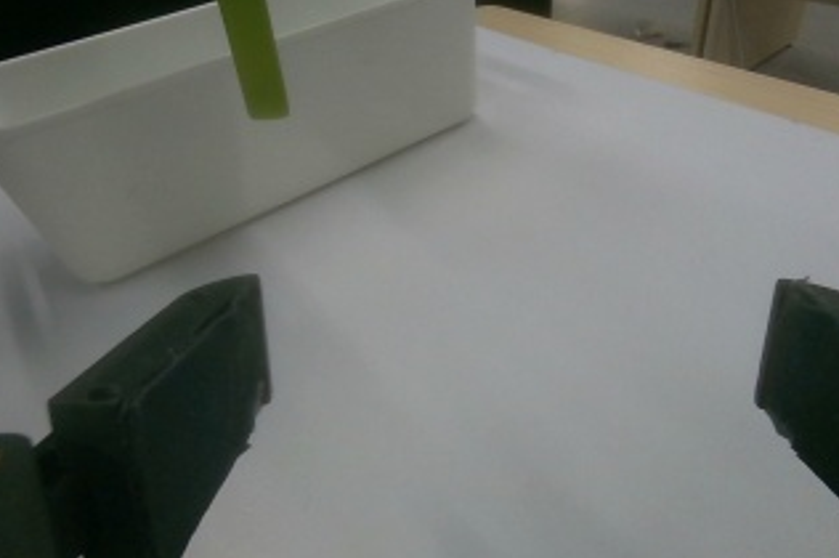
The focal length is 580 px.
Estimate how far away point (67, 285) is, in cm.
30.2
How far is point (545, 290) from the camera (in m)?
0.27
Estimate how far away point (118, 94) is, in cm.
25.3
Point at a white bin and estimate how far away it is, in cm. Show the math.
Pixel: (216, 91)
Edges: (4, 186), (471, 52)
Apparent span = sqrt((471 - 4)^2 + (186 - 52)^2) = 486 px
True span ≈ 25.2 cm
Depth = focal length * true span / apparent span = 580 * 25.2 / 486 = 30.1 cm
